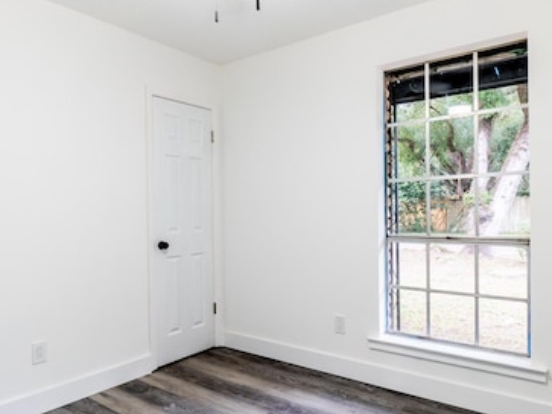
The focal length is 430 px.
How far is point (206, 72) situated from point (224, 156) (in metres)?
0.73

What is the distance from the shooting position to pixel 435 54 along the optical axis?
2718 mm

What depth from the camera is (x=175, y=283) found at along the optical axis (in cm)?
345

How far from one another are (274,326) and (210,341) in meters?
0.65

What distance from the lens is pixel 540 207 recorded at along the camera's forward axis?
7.79 feet

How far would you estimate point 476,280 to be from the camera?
2.66m

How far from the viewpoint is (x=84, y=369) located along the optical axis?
9.30 ft

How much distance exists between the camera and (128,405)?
8.80 feet

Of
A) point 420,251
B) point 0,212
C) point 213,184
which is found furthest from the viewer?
point 213,184

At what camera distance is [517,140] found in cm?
254

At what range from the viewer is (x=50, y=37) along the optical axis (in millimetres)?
2697

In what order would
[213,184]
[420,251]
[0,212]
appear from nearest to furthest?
[0,212], [420,251], [213,184]

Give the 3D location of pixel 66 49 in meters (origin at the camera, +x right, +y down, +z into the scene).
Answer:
(-1.35, -1.01, 2.77)

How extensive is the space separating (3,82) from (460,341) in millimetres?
3164

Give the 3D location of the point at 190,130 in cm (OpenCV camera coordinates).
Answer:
(-71, -63, 358)

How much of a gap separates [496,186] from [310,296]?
1494 mm

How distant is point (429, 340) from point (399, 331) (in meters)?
0.22

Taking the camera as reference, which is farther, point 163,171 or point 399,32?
point 163,171

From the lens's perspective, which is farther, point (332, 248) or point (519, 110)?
point (332, 248)

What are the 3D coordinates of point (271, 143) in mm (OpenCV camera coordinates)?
(-37, -510, 3505)

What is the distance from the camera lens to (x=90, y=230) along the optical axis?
9.47 ft

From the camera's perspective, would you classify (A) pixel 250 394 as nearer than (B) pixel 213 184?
Yes

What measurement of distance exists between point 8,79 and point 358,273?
8.22 ft
